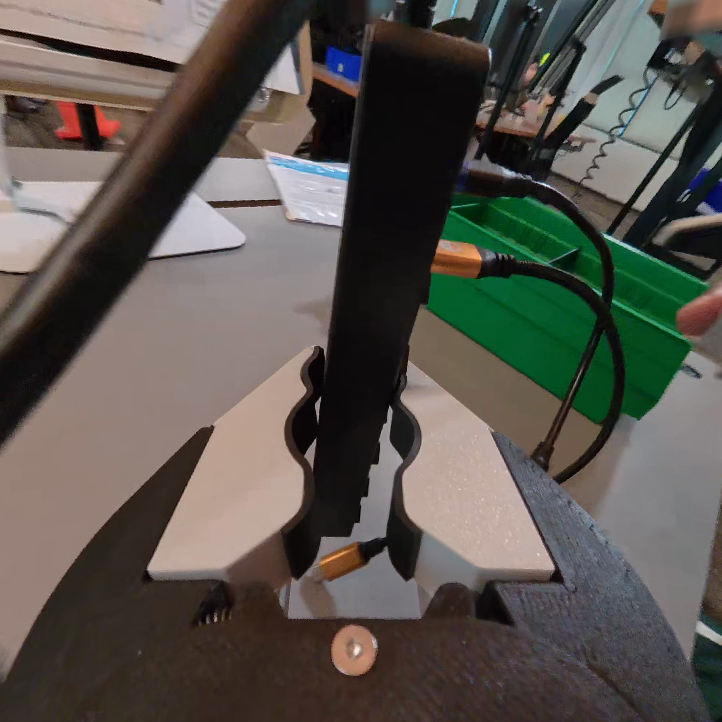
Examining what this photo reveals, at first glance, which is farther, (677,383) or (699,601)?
(677,383)

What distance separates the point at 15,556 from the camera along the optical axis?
158 millimetres

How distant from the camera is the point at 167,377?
0.259 m

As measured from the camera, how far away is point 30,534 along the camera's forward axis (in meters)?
0.166

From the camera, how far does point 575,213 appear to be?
0.461 ft

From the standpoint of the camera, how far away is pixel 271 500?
73 millimetres

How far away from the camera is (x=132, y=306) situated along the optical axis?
30.5 cm

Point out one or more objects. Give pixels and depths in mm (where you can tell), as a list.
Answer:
- black bar (127,205): 48 mm
- grey table (201,329): 305 mm
- green bin (546,289)
- black plug (491,178): 94 mm
- orange-shelled plug (457,258): 103 mm
- black USB hub (403,211): 79 mm

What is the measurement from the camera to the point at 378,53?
0.214 ft

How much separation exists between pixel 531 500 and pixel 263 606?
0.053 metres

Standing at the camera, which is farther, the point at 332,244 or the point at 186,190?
the point at 332,244

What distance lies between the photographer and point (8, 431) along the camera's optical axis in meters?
0.045

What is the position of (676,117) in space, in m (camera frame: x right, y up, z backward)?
(4.039, 3.089, -5.183)

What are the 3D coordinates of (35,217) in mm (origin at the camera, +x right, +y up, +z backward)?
(-295, 127, -356)

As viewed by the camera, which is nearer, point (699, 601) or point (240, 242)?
point (699, 601)

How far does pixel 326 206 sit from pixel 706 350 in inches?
20.86

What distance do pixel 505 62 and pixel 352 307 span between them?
4.481ft

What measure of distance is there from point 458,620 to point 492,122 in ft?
4.570
